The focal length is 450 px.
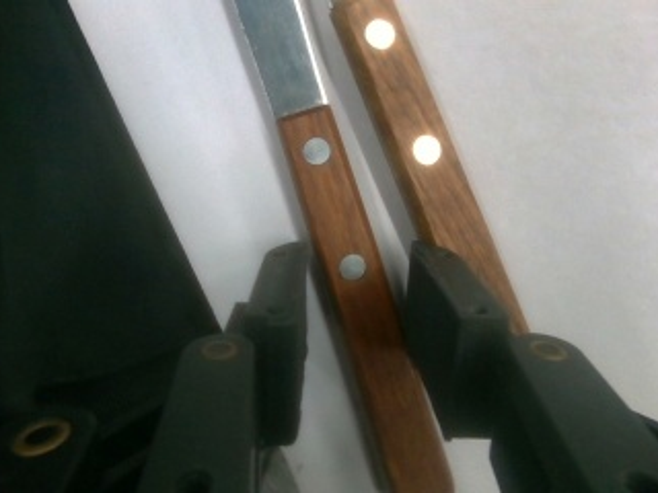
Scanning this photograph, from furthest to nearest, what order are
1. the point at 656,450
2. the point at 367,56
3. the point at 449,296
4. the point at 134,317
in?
the point at 134,317, the point at 367,56, the point at 449,296, the point at 656,450

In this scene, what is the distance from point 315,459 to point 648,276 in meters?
0.10

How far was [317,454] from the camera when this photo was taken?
0.378 ft

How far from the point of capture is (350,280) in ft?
0.30

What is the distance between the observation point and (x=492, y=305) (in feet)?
0.24

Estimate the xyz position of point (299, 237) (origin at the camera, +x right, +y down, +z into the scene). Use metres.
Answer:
(-0.008, -0.002, 0.112)

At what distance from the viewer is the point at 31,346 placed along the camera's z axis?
0.16 meters

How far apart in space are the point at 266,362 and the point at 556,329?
0.09 meters

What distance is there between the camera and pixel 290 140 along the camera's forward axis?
4.22 inches

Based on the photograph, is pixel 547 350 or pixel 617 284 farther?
pixel 617 284

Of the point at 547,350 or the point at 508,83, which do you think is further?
the point at 508,83

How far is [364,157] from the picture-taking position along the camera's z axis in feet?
0.37

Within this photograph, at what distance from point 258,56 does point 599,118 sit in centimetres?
8.8

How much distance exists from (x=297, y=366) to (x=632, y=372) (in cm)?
10.0

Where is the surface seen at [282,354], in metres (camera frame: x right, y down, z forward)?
(-0.007, 0.017, 0.070)

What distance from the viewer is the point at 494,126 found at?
0.11 m

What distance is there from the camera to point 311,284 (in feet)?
0.33

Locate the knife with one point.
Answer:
[350,298]
